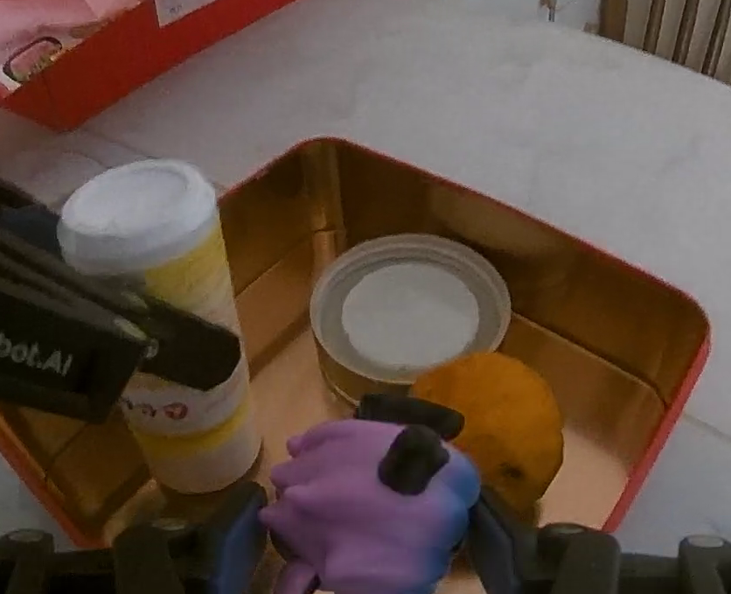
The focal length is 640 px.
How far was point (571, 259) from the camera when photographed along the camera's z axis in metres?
0.228

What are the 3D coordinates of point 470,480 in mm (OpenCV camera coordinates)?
(20, 35, 120)

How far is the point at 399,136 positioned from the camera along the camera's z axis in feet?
1.250

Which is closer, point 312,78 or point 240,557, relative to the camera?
point 240,557

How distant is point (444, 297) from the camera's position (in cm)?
25.0

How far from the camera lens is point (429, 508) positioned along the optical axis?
0.378 feet

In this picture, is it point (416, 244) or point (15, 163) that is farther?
point (15, 163)

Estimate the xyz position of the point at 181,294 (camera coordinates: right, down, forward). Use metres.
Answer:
(-0.047, -0.001, 0.163)

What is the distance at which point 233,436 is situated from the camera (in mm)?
202

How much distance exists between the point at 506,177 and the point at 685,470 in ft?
0.621

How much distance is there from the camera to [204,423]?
0.624 feet

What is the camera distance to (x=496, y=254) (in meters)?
0.253

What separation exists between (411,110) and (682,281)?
199 millimetres

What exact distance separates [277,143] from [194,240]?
0.780 ft

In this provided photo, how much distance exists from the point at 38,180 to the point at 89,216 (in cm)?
27.4

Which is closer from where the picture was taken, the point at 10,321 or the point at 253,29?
the point at 10,321

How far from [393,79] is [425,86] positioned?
0.024 m

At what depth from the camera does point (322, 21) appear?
51.1 centimetres

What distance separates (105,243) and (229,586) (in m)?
0.092

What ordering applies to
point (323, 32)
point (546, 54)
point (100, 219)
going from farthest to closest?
point (323, 32), point (546, 54), point (100, 219)

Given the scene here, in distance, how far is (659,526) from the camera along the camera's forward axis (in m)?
0.209

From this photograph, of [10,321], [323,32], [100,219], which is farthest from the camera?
[323,32]

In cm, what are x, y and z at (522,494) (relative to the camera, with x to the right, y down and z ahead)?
(4.5, 5.6, 17.6)
